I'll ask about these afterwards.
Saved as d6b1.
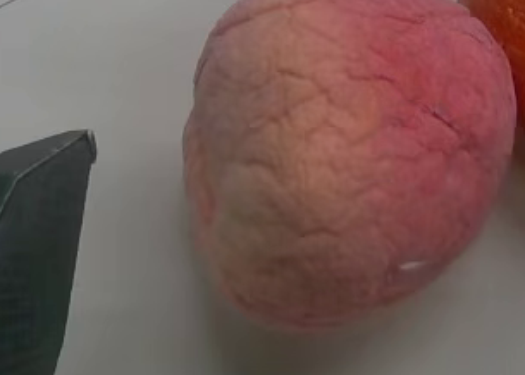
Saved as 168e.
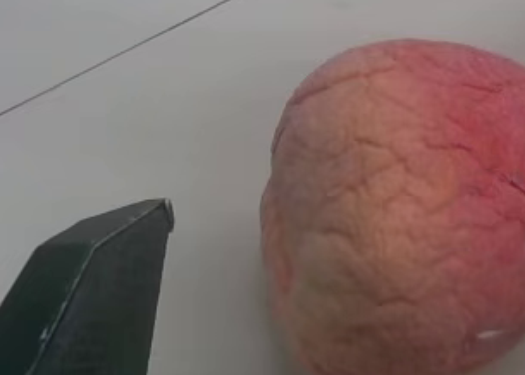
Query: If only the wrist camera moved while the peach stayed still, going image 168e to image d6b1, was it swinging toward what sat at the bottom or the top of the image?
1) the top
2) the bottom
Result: 2
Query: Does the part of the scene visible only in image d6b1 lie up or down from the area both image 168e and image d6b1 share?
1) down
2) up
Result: 1
